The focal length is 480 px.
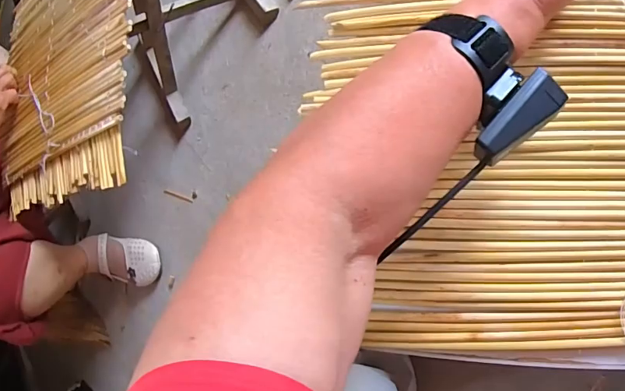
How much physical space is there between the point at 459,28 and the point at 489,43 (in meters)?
0.02

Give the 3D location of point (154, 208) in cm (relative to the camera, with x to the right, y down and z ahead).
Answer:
(-32.5, 2.5, 93.2)

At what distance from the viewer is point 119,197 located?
37.31 inches

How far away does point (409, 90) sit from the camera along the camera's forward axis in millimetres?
244

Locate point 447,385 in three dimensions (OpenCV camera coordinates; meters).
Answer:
(0.181, 0.277, 0.637)

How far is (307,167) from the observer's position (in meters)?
0.22

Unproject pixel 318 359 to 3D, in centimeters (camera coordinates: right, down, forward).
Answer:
(0.0, 6.7, 19.1)

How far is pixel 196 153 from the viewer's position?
0.87 meters

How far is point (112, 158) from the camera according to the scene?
0.56 m

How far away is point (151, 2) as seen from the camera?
26.86 inches

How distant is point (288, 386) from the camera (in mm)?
173

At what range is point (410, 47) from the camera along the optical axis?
26.7 centimetres

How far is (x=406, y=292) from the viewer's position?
41.5 cm

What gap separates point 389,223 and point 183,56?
2.509ft

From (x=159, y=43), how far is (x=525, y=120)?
2.161ft
